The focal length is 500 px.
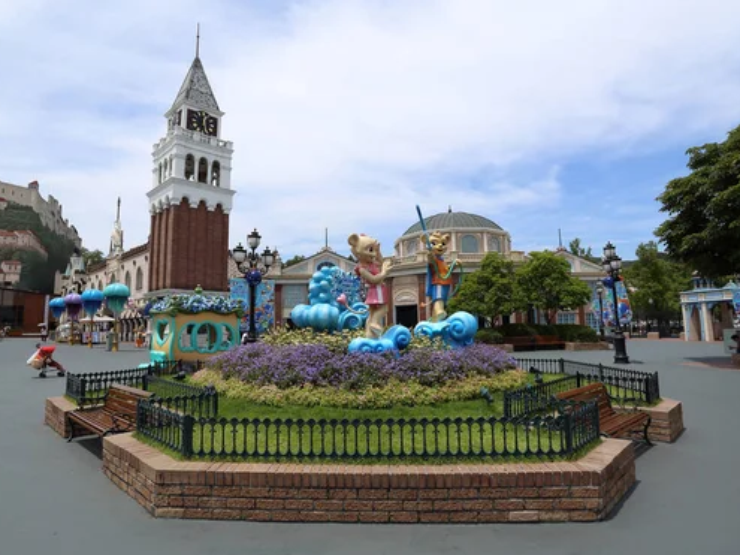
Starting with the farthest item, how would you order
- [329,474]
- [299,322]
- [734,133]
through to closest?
[734,133] > [299,322] > [329,474]

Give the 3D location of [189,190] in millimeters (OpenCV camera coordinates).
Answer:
(-17218, -8239, 47032)

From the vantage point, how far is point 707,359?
73.6ft

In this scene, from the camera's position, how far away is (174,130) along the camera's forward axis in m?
47.7

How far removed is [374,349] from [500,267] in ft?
88.4

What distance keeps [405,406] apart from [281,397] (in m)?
2.10

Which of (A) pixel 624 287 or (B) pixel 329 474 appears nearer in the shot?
(B) pixel 329 474

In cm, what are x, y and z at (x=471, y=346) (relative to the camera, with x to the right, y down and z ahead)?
(237, 161, 1178)

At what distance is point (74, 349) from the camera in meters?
35.6

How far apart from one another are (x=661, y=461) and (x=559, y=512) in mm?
3039

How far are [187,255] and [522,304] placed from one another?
3042 centimetres

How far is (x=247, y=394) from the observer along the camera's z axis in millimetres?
8928

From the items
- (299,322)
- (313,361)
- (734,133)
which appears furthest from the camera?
(734,133)

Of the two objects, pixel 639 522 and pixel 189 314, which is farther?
pixel 189 314

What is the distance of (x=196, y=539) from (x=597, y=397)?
240 inches

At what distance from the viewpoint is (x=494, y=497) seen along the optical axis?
476 centimetres

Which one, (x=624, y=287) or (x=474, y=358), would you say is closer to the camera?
(x=474, y=358)

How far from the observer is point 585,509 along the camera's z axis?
4.79 meters

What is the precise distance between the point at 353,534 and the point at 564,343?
3275 centimetres

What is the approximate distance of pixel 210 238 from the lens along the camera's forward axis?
159 feet

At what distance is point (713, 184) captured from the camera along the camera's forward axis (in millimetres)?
18964

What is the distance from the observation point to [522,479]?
4.76m

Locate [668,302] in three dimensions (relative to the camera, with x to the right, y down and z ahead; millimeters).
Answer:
(31835, 2713, 54431)
